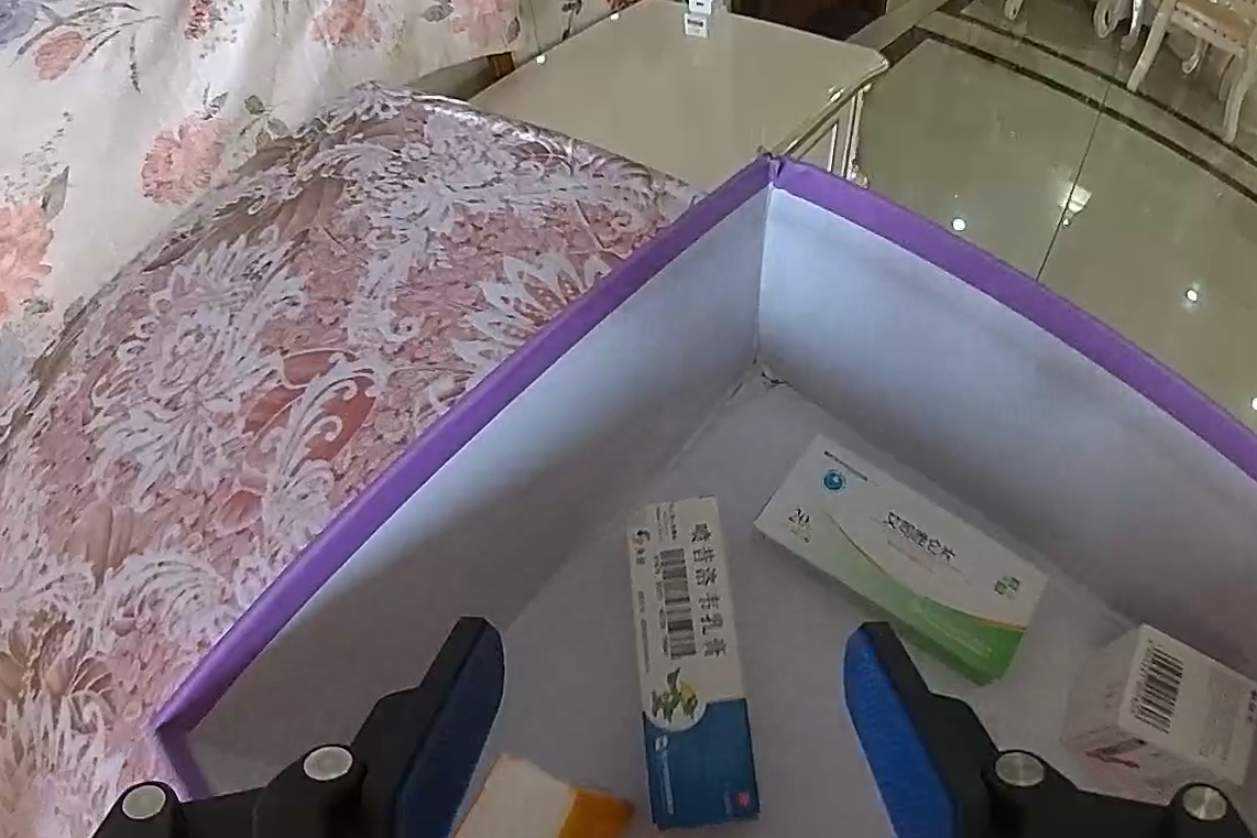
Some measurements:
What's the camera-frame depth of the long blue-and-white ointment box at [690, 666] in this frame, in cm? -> 20 centimeters
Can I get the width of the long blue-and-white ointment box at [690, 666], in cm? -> 3 centimeters
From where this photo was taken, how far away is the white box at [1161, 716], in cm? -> 17 centimeters
